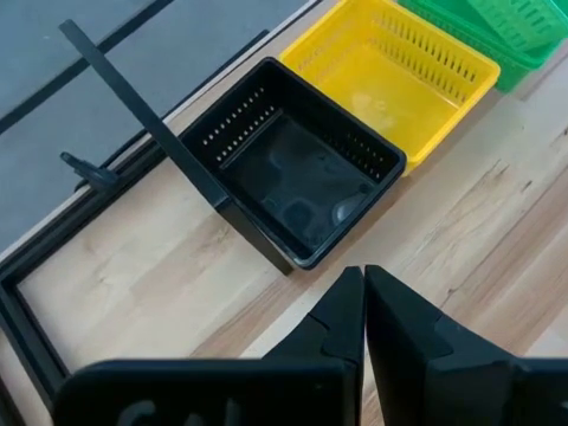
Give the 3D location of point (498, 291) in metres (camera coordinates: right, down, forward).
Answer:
(0.197, 0.072, 0.331)

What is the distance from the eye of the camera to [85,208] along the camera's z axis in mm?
441

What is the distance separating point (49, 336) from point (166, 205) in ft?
0.58

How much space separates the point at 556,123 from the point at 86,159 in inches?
63.67

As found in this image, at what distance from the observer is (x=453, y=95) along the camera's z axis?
0.37m

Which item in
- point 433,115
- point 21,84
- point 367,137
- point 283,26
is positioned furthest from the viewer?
point 21,84

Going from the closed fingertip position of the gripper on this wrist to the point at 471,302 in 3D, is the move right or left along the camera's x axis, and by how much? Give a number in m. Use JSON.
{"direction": "right", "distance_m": 0.150}

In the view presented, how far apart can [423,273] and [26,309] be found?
1.343 ft

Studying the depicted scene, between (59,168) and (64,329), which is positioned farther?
(59,168)

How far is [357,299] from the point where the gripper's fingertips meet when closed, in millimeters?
29

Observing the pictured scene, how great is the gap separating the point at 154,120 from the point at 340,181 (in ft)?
0.57

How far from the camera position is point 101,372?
0.04 m

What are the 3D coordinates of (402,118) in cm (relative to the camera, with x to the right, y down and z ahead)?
(12.5, -9.9, 39.2)

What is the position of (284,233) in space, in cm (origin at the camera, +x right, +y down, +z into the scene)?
(0.2, 2.0, 37.7)

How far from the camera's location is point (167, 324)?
0.39 meters

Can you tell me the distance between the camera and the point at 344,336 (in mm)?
64

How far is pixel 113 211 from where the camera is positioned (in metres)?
0.45

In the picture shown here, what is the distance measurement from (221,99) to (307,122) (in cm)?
9.0

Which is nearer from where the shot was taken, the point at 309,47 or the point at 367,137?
the point at 367,137

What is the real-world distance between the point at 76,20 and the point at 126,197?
6.162ft

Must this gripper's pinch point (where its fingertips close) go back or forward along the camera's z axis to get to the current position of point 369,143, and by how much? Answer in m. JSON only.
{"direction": "forward", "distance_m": 0.211}

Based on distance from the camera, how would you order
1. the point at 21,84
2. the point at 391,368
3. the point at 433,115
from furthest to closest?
the point at 21,84 → the point at 433,115 → the point at 391,368

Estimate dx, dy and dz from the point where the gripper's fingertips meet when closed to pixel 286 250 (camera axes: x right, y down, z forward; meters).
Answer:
(-0.019, 0.010, 0.203)

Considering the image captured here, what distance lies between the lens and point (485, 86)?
304 millimetres

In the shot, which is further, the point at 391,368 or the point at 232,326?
the point at 232,326

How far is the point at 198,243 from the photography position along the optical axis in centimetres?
41.4

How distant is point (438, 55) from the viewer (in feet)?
1.15
